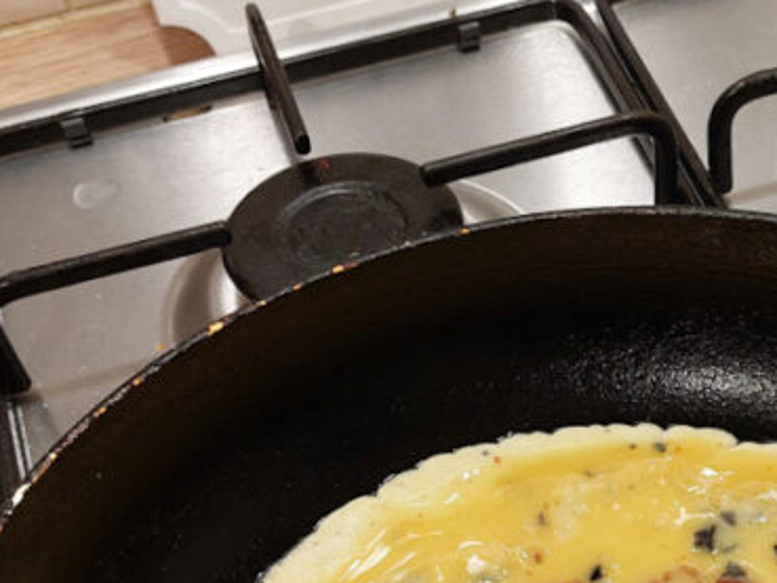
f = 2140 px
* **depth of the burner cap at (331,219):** 25 inches.
